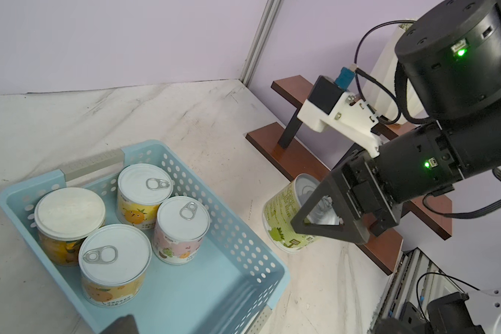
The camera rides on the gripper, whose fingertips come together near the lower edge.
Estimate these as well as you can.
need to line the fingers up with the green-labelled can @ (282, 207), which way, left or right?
right

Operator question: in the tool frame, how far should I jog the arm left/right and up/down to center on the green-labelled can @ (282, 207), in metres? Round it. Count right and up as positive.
0.03, -0.06

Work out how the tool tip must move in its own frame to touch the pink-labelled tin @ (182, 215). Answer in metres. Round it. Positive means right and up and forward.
-0.11, -0.11, 0.25

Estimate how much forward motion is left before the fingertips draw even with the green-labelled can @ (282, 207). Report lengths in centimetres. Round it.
20

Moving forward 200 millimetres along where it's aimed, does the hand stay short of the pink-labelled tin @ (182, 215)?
yep

